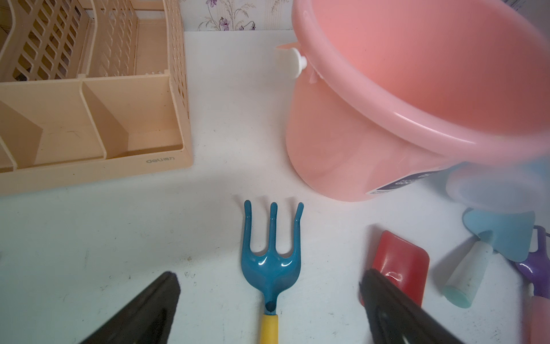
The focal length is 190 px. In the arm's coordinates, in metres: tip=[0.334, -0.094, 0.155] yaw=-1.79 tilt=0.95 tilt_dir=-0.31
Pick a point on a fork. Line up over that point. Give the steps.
Fork: pixel (271, 261)
Where the gripper would land: (255, 277)
Gap right in the image: about 0.018 m
Gap up in the image: about 0.014 m
Image right, in the arm's axes = (cos(yaw), sin(yaw)) = (cos(-1.79), sin(-1.79)) = (-0.217, -0.976)
Image up, in the arm's axes = (-sin(yaw), cos(yaw)) = (0.976, -0.217)
Move = gap right * image right + gap up * image up = 0.018 * (-0.217, -0.976) + 0.014 * (0.976, -0.217) = (0.010, -0.021) m
Target = tip + move = (0.334, -0.094) + (0.010, -0.021) = (0.344, -0.115) m
Distance to move = sqrt(0.010^2 + (-0.021)^2) = 0.023 m
Lined up already (within 0.02 m)? 0.023 >= 0.02, so no
